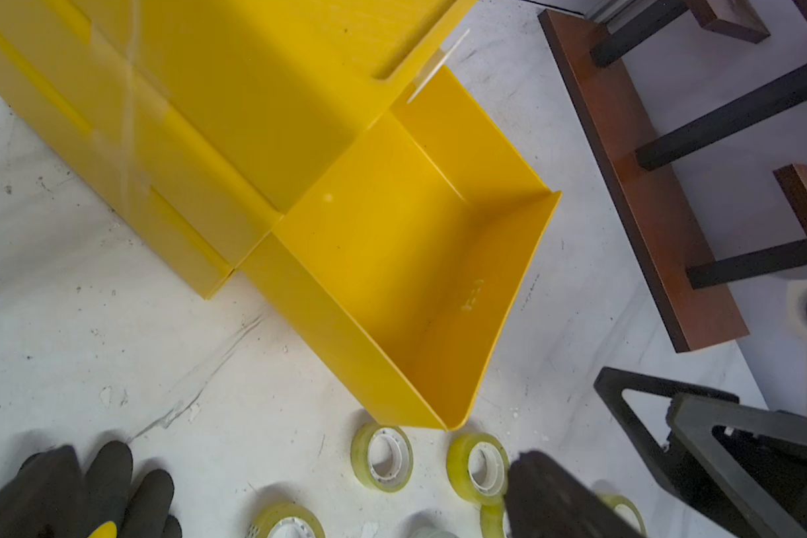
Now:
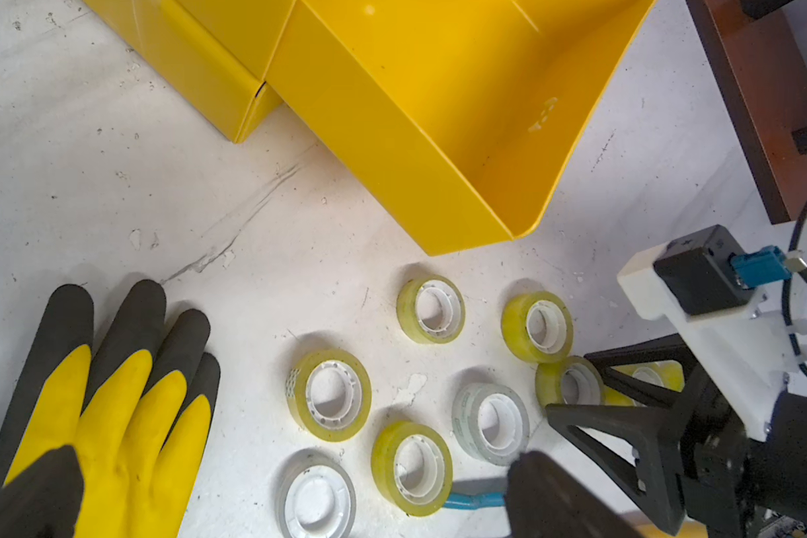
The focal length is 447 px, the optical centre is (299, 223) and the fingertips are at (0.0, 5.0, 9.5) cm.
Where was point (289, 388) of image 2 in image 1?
out of view
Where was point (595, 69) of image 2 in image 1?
[516, 254]
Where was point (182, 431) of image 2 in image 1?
out of view
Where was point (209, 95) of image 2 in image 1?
[185, 261]
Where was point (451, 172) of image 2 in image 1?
[392, 370]
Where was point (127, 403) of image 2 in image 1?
out of view
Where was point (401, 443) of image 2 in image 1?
out of view
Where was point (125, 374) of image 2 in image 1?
out of view
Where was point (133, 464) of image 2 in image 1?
out of view
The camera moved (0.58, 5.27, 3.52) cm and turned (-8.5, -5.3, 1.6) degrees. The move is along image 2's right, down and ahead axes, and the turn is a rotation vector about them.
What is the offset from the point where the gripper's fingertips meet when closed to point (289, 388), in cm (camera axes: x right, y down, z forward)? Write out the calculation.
Match in image 1: out of view, so can't triangulate
Estimated depth ≈ 26.5 cm
Right of the camera ≈ -0.6 cm
Down from the camera ≈ 9.2 cm
Offset = (right, down, depth) − fingertips = (-0.6, 9.2, 26.5) − (0.0, 5.0, 9.5) = (-0.6, 4.2, 17.0) cm
Between the fingers? no
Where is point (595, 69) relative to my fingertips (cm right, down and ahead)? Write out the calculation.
Match in image 1: (516, 254)
Lens distortion: small, but non-square pixels can throw off triangulation
Estimated depth ≈ 23.5 cm
Right of the camera ≈ 15.6 cm
Down from the camera ≈ -7.6 cm
Offset = (right, down, depth) − fingertips = (15.6, -7.6, 23.5) − (0.0, 5.0, 9.5) = (15.6, -12.6, 14.0) cm
Between the fingers? no
